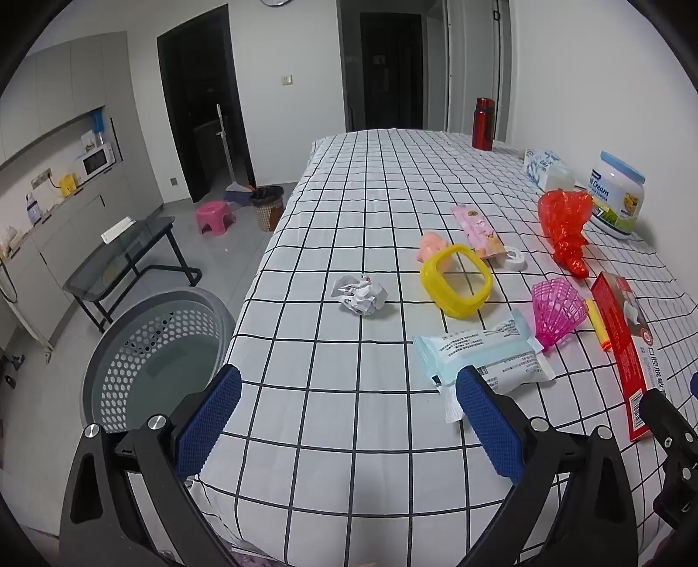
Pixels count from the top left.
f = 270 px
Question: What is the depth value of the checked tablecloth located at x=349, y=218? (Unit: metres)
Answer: 0.381 m

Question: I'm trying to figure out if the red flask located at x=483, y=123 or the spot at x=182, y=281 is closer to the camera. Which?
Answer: the red flask located at x=483, y=123

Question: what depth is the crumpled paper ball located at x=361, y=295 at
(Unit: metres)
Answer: 0.236 m

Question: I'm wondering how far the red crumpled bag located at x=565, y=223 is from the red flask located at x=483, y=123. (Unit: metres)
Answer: 0.613 m

